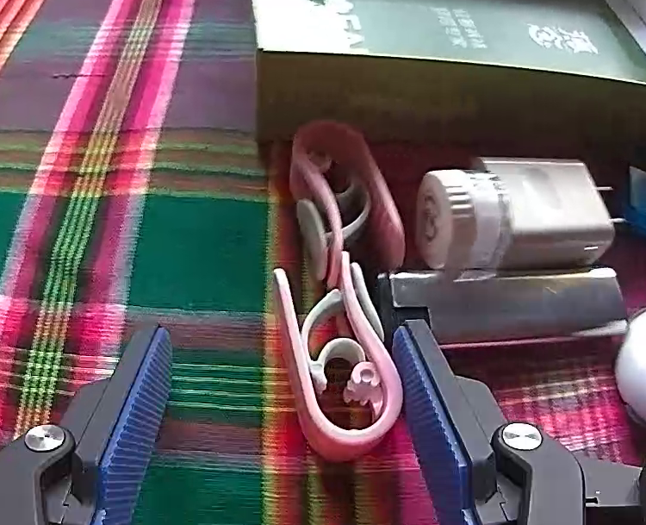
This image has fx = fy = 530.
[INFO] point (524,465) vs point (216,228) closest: Point (524,465).
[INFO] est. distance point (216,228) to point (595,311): 11.3 cm.
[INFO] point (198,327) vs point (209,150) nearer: Point (198,327).
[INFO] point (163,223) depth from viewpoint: 14.9 cm.
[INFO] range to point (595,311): 14.0 cm.
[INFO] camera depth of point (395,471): 12.1 cm.
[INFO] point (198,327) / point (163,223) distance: 3.5 cm.
